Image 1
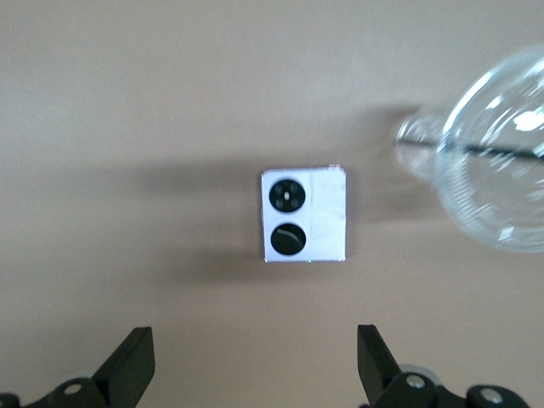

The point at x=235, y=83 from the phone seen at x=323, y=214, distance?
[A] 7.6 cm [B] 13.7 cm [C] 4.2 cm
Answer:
[B] 13.7 cm
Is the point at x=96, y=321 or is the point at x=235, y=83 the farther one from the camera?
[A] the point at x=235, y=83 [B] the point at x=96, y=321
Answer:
[B] the point at x=96, y=321
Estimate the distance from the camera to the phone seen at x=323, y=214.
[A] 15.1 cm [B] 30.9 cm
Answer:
[B] 30.9 cm
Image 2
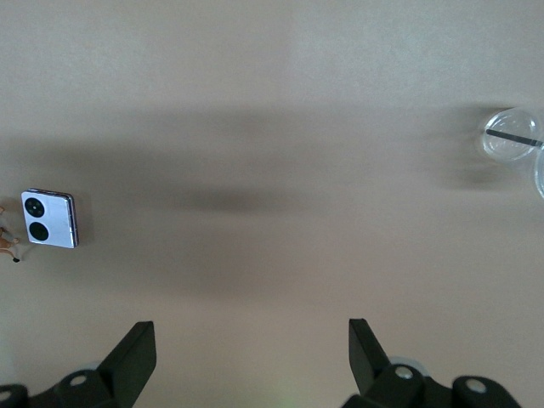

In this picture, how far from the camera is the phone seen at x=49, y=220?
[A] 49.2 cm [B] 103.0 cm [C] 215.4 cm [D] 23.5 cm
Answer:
[A] 49.2 cm
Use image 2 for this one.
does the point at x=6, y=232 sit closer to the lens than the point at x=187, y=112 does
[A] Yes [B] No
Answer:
[B] No
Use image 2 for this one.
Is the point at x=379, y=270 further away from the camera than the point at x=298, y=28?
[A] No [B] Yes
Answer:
[B] Yes
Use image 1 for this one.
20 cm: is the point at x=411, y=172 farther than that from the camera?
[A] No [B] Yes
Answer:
[B] Yes
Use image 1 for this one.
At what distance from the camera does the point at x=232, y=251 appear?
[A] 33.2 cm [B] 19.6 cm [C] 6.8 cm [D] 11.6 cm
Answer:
[A] 33.2 cm
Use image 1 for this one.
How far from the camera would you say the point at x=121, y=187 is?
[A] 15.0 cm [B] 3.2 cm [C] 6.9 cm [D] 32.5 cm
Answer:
[D] 32.5 cm
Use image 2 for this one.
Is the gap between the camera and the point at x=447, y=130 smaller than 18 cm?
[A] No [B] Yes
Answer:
[A] No
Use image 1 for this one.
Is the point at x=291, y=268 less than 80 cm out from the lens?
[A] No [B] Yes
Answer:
[B] Yes
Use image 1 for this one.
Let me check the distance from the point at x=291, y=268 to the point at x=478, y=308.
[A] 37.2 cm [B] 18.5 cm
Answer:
[B] 18.5 cm
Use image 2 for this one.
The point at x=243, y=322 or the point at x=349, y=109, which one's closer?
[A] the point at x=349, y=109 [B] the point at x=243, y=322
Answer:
[A] the point at x=349, y=109
